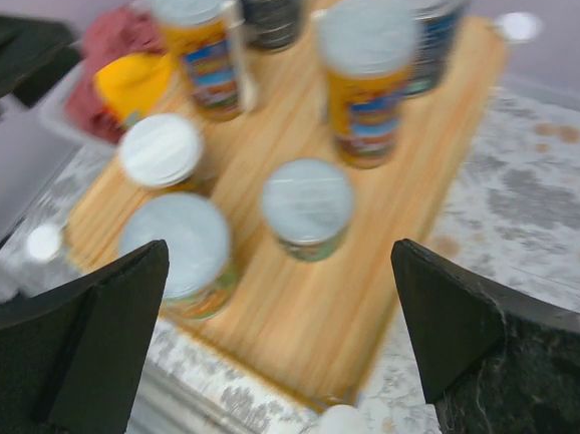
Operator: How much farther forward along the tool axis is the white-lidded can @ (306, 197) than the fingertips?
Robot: around 0.103 m
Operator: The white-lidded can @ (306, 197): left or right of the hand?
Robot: right
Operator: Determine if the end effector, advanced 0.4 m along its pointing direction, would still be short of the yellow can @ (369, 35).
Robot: no
